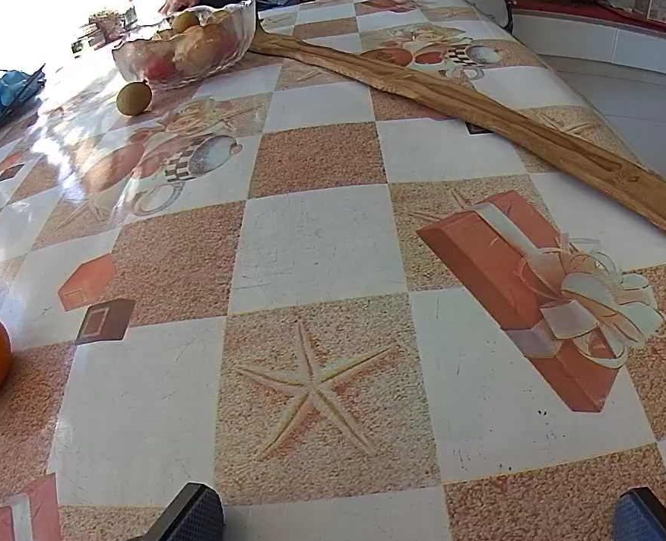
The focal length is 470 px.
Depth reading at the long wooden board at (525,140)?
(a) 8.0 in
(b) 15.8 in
a
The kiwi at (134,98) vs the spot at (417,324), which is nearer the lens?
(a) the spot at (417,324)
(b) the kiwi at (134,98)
a
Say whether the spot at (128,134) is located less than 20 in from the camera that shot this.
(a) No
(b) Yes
b
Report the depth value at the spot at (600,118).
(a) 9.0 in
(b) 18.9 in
a
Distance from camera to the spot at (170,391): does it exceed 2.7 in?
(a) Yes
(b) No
a
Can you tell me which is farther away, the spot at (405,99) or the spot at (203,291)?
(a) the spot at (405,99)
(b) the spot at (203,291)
a
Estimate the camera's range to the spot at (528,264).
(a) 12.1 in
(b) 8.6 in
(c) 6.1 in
c
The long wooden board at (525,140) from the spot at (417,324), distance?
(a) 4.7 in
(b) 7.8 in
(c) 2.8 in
a
